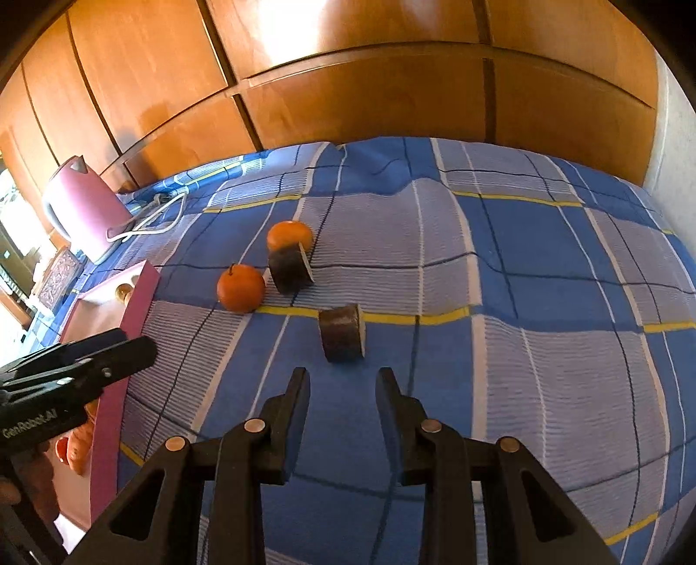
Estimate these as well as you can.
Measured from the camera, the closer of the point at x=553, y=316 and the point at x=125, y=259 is the point at x=553, y=316.
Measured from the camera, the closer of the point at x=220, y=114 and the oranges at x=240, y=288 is the oranges at x=240, y=288.
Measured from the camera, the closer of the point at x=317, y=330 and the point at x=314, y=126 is the point at x=317, y=330.
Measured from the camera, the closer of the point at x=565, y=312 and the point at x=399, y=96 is the point at x=565, y=312.
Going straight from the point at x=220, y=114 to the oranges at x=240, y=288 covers 38.2 centimeters.
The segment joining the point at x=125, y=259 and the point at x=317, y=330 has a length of 40.0 centimeters.
